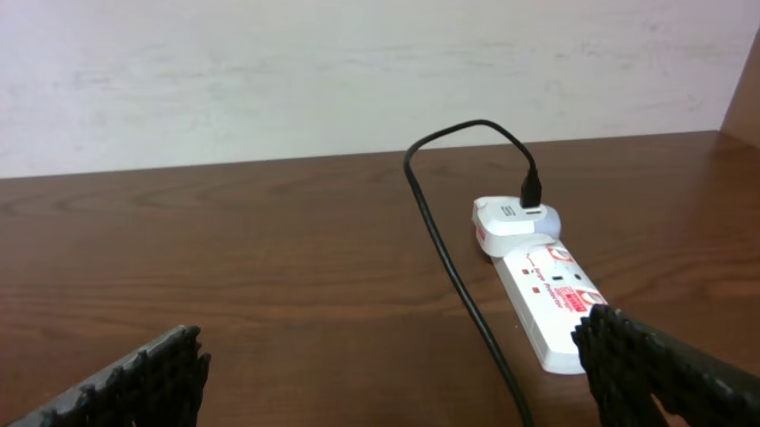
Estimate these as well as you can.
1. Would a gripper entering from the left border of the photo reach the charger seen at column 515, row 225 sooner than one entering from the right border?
no
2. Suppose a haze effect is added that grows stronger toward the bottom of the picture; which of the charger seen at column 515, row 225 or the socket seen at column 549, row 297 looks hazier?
the socket
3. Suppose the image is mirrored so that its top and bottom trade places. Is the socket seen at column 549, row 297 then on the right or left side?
right
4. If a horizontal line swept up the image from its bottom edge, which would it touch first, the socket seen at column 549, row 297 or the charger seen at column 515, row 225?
the socket
